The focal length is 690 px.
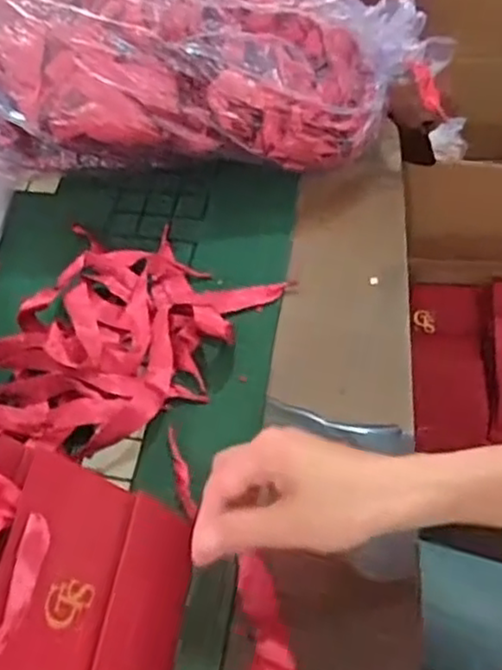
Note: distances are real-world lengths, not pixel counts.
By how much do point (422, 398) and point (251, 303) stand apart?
1.303 ft

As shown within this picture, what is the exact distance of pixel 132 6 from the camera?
0.54 metres

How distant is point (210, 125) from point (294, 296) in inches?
6.22

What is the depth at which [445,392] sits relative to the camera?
2.927 ft

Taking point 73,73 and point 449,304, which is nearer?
point 73,73

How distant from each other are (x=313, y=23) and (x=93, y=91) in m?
0.19

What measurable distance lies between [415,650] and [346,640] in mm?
48

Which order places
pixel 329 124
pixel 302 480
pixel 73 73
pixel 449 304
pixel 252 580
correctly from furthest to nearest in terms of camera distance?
pixel 449 304
pixel 329 124
pixel 73 73
pixel 252 580
pixel 302 480

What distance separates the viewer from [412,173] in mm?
787

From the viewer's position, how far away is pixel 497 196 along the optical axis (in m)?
0.83

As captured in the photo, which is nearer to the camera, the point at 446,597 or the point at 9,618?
the point at 9,618

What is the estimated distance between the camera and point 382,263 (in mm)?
587

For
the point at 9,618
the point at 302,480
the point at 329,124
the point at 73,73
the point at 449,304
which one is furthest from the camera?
the point at 449,304

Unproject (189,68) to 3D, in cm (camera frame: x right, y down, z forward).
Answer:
(-4.9, -21.6, 53.8)

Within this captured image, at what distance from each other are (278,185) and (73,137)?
0.19 metres

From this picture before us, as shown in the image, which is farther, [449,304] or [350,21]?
[449,304]

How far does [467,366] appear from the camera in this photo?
2.971 ft

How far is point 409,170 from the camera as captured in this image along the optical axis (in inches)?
30.78

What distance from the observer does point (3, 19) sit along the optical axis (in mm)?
545

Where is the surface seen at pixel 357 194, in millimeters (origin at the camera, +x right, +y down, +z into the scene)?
(96, -128, 623)

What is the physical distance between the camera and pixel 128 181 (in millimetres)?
640

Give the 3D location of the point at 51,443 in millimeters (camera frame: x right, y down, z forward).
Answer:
(-143, 76, 497)

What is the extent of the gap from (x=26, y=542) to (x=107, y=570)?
5.6cm
